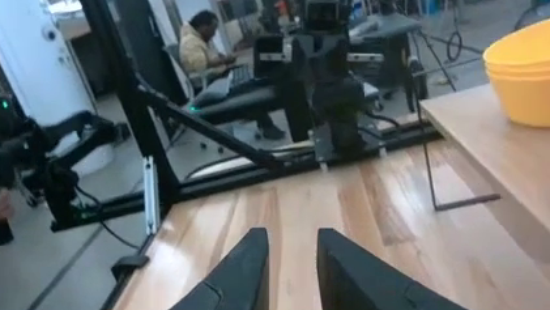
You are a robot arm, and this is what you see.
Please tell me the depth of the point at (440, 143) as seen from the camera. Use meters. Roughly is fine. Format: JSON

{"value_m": 0.75}

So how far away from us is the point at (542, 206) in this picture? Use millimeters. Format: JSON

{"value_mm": 263}

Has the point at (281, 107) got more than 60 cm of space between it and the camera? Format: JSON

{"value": true}

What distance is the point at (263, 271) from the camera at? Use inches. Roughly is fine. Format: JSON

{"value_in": 3}

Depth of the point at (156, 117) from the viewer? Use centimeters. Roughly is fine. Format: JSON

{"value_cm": 81}

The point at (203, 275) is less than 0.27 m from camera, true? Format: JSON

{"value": false}

